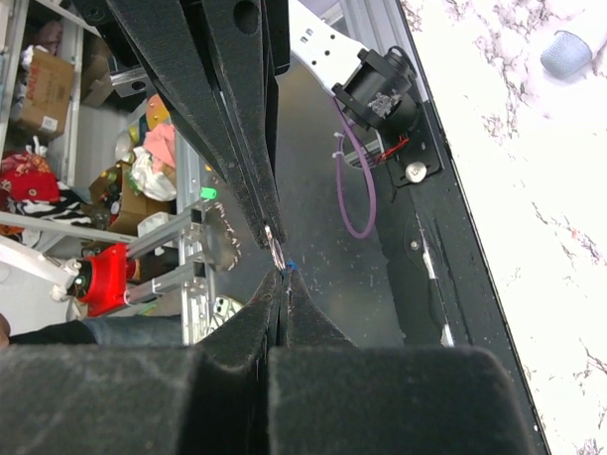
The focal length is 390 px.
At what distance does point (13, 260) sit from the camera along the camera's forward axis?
0.798 meters

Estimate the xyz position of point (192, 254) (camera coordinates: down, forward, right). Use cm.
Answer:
(5.6, 81.9, -23.3)

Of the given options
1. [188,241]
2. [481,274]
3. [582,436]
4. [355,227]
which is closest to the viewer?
[582,436]

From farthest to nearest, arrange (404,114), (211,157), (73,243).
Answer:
1. (73,243)
2. (404,114)
3. (211,157)

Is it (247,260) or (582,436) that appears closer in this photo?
(582,436)

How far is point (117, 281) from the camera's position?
0.918 metres

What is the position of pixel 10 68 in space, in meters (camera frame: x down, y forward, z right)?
(-0.773, 1.862, -1.429)

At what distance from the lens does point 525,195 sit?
1.479 feet

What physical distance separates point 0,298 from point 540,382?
226.2 cm

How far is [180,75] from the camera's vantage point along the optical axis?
0.120m

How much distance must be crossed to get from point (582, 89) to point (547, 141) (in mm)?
65

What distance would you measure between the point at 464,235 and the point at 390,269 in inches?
4.25

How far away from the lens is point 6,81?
1.821 m

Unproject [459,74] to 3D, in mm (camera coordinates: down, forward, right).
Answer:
(-209, 530, 214)

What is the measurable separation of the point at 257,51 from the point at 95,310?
1001 millimetres

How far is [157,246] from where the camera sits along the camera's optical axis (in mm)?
908

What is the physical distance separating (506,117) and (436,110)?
0.093m

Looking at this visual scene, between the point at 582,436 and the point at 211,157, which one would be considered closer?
the point at 211,157

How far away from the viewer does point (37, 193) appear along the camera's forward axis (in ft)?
5.602

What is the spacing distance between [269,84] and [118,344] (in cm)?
103.7

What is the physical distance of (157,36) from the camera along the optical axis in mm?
112

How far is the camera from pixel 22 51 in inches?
79.95

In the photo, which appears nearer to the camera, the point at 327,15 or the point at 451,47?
the point at 451,47
